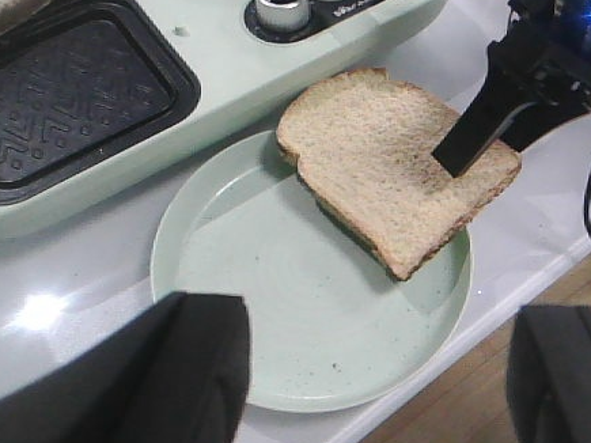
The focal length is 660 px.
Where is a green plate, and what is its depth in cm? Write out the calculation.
Position in the image: (341, 330)
Edge pixels: (163, 217), (432, 355)
Size in the image = √((432 - 163)² + (355 - 217)²) = 302 px
Real size ≈ 17.6 cm
Distance from the camera = focal length · real size / size in the image = 660 · 17.6 / 302 = 38.5 cm
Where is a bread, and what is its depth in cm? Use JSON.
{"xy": [360, 133], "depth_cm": 42.4}
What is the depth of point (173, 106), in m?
0.39
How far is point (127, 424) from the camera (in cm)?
8.1
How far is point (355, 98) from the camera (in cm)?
43.9
